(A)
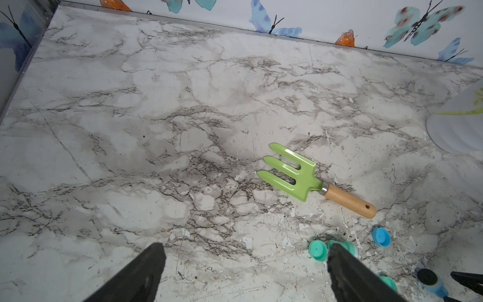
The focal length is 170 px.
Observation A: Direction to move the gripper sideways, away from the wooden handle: left.
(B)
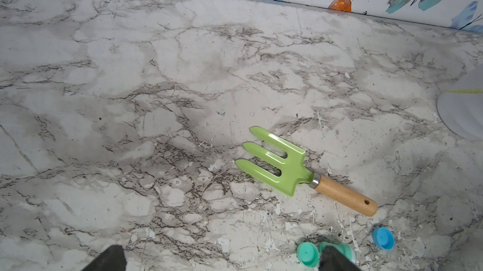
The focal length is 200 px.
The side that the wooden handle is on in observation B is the right.
